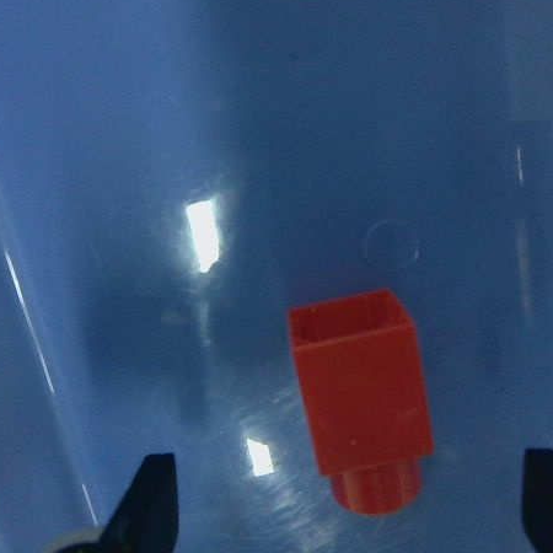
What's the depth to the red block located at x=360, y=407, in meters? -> Estimated at 0.149m.
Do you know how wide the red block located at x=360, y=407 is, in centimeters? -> The red block located at x=360, y=407: about 3.2cm.
